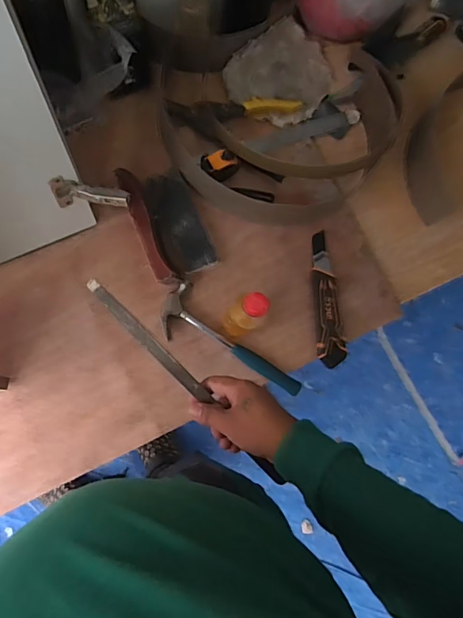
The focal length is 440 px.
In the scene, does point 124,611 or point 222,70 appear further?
point 222,70

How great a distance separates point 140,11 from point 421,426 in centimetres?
127.6

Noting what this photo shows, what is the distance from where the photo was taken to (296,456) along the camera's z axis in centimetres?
43.9

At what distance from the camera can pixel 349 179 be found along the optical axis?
0.801 m

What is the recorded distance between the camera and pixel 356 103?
0.841 m

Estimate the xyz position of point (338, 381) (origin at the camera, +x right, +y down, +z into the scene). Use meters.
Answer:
(0.324, 0.225, 1.377)

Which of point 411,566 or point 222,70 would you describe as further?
point 222,70

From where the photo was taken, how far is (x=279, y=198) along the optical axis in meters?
0.778

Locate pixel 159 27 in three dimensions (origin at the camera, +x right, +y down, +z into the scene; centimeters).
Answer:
(-11.6, -44.2, 71.5)

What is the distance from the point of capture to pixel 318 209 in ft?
2.545

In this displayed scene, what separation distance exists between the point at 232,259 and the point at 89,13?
416 millimetres

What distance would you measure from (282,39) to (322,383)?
91.6cm

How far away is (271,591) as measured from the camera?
25.5 centimetres

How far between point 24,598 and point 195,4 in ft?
2.587

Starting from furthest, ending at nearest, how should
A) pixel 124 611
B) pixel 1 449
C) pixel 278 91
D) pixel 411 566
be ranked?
pixel 278 91 > pixel 1 449 > pixel 411 566 > pixel 124 611

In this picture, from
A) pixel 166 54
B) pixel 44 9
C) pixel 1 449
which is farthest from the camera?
pixel 166 54

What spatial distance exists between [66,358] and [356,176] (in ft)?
1.890

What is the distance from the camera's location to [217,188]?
28.52 inches

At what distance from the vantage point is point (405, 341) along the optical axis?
4.680 ft

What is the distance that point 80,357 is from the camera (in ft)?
2.243

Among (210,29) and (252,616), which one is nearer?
(252,616)

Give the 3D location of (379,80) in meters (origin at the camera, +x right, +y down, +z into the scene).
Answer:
(0.251, -0.390, 0.802)

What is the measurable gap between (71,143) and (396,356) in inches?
44.31
